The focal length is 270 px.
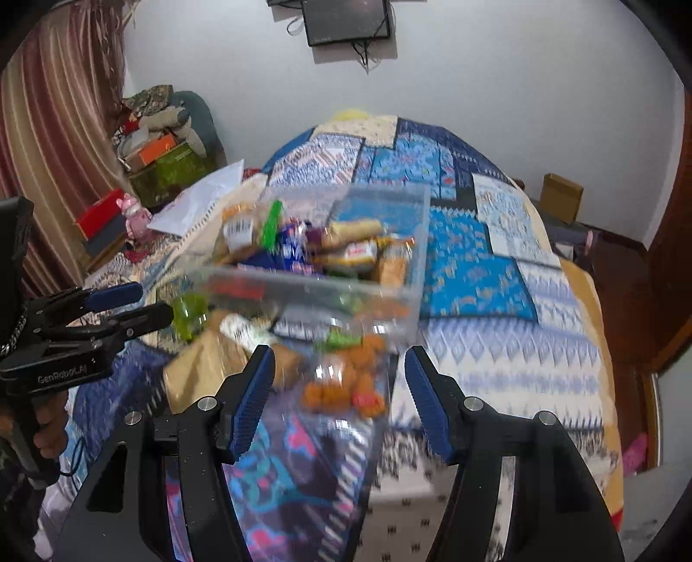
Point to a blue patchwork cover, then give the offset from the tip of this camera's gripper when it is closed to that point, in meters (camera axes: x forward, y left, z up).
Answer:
(472, 255), offset (0.172, -0.164, 0.076)

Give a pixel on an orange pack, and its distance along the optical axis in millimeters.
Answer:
(346, 385), 188 millimeters

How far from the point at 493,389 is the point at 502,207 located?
357 millimetres

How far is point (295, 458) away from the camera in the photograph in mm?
168

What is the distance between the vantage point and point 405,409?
0.615ft

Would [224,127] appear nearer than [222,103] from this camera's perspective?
No

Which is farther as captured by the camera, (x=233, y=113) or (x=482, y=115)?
(x=233, y=113)

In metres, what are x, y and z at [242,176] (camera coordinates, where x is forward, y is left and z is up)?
(0.900, 0.360, 0.417)

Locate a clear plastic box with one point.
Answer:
[402, 242]

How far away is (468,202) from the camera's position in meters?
0.415

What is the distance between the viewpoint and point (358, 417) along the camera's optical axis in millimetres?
186

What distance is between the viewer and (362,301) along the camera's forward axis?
20.1cm

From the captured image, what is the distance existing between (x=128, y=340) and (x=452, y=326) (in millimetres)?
260

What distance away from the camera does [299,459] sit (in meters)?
0.167

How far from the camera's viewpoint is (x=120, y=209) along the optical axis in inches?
33.16

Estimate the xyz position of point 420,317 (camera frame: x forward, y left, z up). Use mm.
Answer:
(250, -80, -30)

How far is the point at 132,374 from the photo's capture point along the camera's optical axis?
0.775 feet

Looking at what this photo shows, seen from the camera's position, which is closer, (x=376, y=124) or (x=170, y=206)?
(x=376, y=124)

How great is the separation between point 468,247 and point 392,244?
0.378ft

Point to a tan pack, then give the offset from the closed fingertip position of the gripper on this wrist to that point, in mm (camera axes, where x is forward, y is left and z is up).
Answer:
[203,372], offset (48, 102, -28)

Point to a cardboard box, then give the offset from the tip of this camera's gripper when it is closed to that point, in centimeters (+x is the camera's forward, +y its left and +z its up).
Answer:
(560, 197), offset (70.8, -99.4, 43.9)
